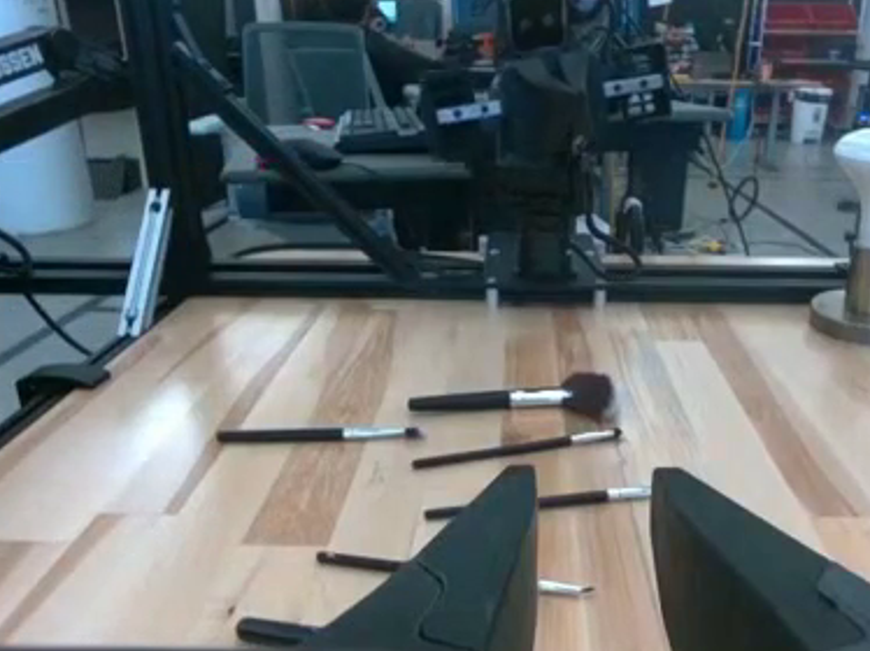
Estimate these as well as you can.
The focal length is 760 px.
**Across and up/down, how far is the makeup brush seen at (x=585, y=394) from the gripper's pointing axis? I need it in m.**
right: 0.03, down: 0.16

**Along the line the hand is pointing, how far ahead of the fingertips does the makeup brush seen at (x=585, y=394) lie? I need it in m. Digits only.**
0.40

